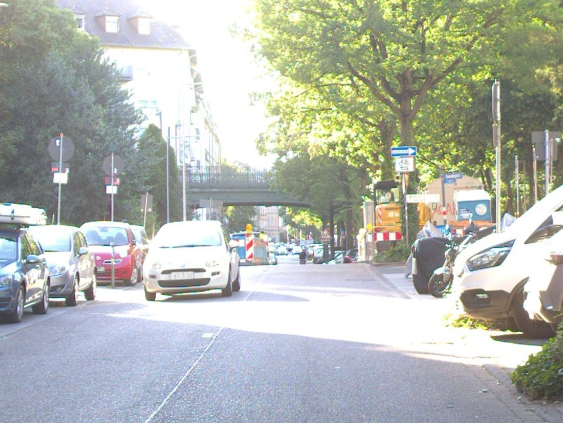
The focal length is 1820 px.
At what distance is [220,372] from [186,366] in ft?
3.21

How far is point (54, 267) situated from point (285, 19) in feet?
85.1

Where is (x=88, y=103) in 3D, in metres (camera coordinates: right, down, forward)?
(-7.72, -4.30, 73.58)

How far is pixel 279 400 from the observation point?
15.3m

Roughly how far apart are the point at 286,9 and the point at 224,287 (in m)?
18.8

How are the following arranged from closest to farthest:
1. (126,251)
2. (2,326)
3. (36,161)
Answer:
(2,326) → (126,251) → (36,161)

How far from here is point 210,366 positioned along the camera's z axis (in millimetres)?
18820

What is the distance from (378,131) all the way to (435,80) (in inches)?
365

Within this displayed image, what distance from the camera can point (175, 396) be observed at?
15707mm

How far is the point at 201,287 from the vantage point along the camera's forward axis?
114 ft

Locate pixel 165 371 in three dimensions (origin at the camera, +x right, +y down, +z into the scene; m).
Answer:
(-1.17, 1.60, 18.37)

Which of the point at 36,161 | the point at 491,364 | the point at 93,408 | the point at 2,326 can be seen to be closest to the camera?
the point at 93,408

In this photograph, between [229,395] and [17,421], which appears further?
[229,395]

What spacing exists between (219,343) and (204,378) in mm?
4592

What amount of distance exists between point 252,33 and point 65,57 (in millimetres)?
19731

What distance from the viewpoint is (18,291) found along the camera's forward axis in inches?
1100

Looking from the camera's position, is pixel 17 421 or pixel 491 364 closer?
pixel 17 421

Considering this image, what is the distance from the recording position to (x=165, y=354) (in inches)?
812

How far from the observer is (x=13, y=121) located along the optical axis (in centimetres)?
7117

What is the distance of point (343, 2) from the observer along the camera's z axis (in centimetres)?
5383

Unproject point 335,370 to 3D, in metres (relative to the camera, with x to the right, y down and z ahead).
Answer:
(0.54, 1.59, 18.31)

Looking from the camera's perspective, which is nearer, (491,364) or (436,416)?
(436,416)

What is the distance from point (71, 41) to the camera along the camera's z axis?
239ft
